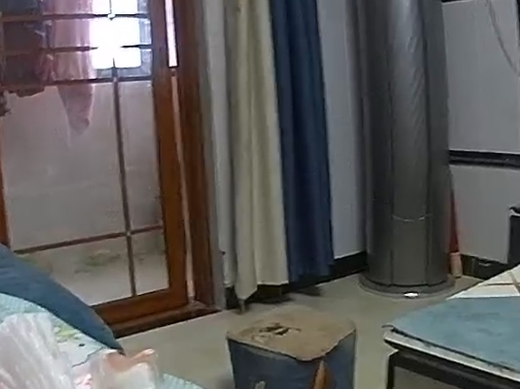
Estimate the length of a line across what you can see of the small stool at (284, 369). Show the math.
Real size ≈ 31.0 cm
Opposite edges: (232, 369), (353, 369)
Size in pixels = 353 − 232 = 121 px
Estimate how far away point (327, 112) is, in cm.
246.5
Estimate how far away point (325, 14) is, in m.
2.400
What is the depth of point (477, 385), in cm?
79.1
